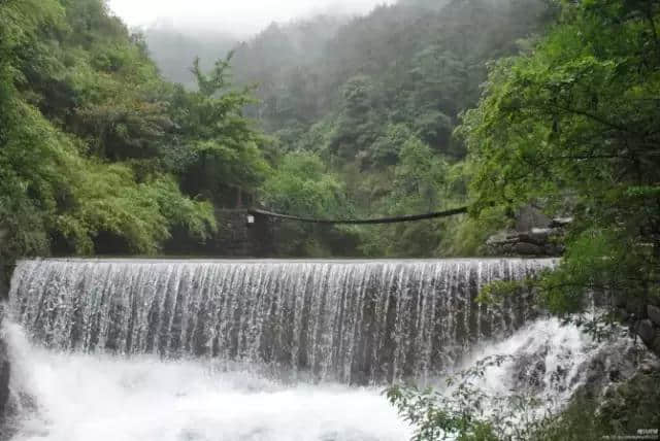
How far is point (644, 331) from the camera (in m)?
5.809
